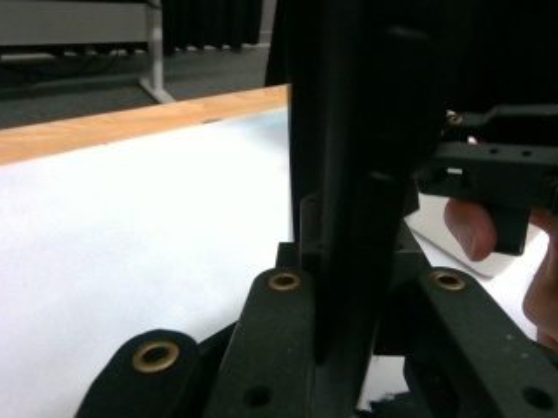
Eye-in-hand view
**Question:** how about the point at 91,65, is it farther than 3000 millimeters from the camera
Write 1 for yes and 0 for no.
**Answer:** 0

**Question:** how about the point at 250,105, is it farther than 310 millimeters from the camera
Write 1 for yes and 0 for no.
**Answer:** 1

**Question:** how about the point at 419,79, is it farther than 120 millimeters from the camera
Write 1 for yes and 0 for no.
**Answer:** 0

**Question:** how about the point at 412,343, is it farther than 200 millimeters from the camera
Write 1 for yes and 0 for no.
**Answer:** 0

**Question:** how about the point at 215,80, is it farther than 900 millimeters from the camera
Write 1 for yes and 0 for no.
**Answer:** 1

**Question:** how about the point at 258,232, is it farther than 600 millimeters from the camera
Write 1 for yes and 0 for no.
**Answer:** 0

